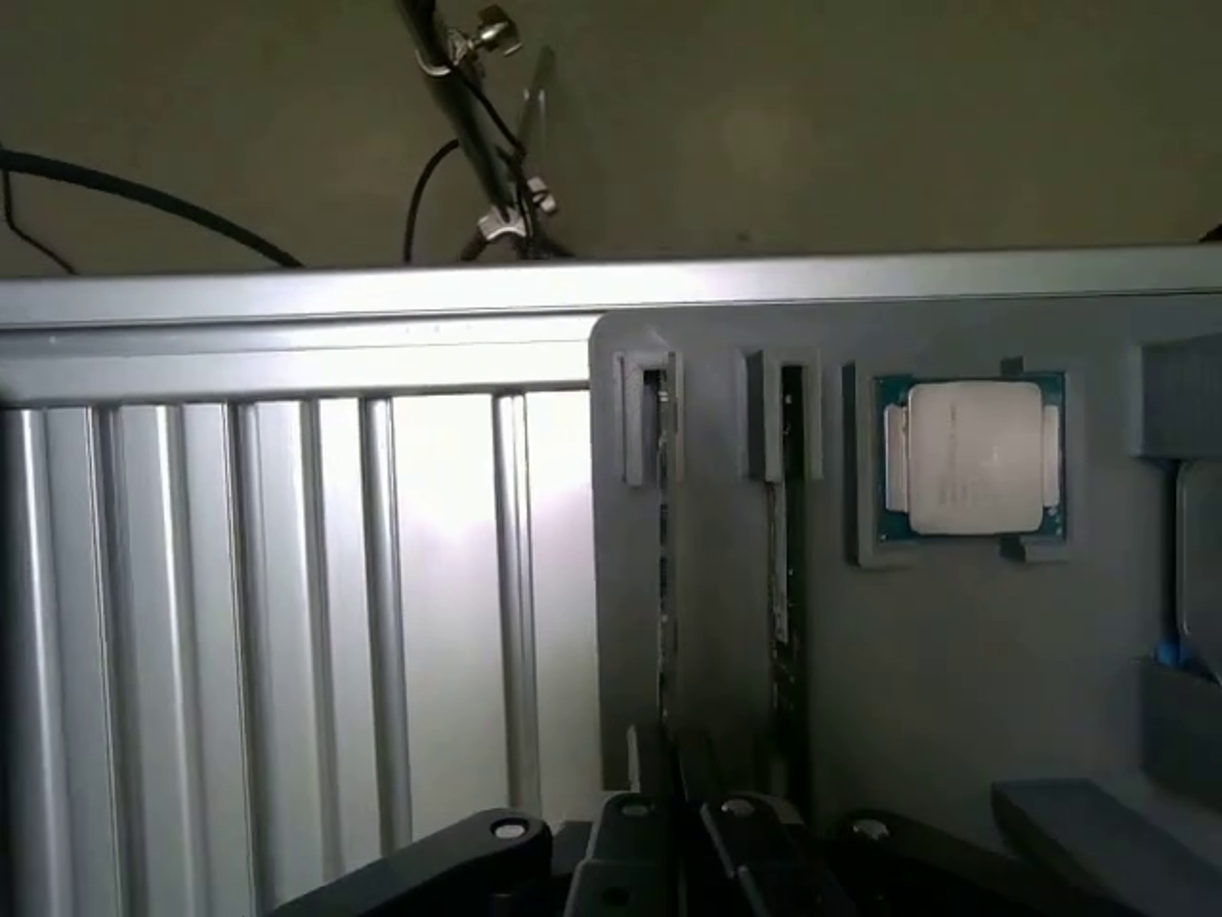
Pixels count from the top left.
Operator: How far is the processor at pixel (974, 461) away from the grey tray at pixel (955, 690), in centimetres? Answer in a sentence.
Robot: As the crow flies, the processor at pixel (974, 461) to the grey tray at pixel (955, 690) is 6.9 centimetres.
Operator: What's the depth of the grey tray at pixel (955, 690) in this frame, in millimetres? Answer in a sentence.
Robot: Measured from the camera, the grey tray at pixel (955, 690) is 218 millimetres away.
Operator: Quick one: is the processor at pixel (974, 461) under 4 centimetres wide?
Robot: nope
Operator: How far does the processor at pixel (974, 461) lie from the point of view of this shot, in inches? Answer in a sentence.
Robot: Along the camera's viewing axis, the processor at pixel (974, 461) is 8.0 inches out.
